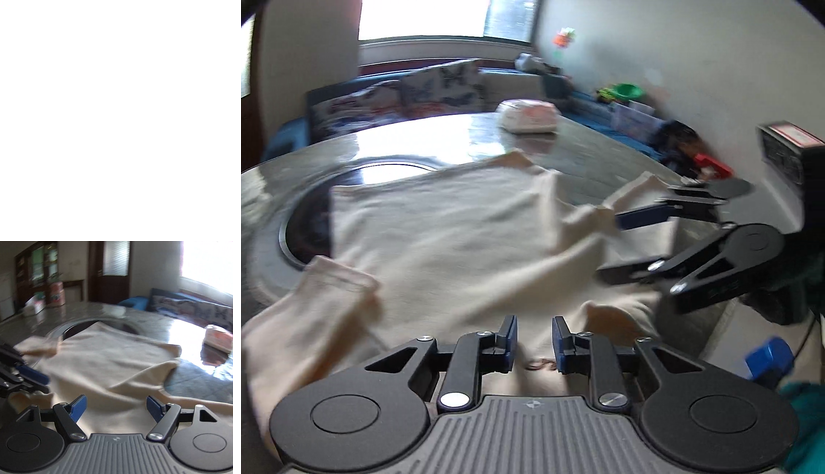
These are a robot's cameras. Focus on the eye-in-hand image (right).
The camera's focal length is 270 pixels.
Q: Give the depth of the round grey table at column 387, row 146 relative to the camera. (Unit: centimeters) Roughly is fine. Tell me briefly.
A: The round grey table at column 387, row 146 sits about 41 centimetres away.
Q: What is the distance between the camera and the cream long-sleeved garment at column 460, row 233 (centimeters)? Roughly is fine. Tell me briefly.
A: Somewhere near 25 centimetres.
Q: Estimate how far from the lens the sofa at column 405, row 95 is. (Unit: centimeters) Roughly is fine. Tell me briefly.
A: 142 centimetres from the camera.
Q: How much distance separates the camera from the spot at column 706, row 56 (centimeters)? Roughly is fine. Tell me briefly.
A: The camera is 134 centimetres from the spot at column 706, row 56.
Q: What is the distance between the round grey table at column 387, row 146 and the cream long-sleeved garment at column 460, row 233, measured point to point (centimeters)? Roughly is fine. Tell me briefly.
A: Just about 31 centimetres.
